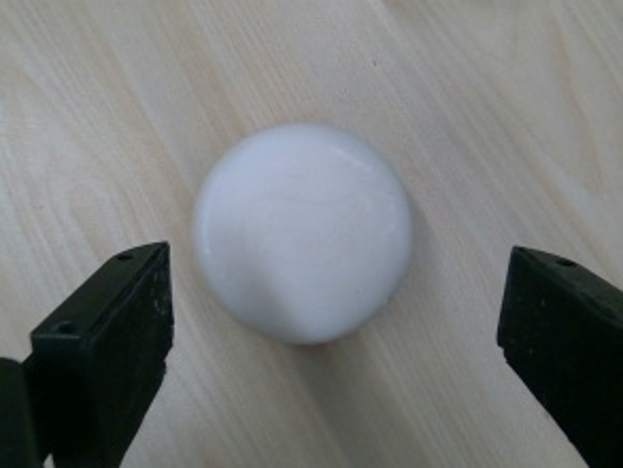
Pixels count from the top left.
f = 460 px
As the crow flies, the white puck at <302, 230> to the spot at <596, 460> is 3 inches.
As the crow flies, the spot at <288, 239> to the spot at <609, 294> is 3 inches.
As the crow flies, the spot at <288, 47> to the spot at <183, 400> is 5 inches.
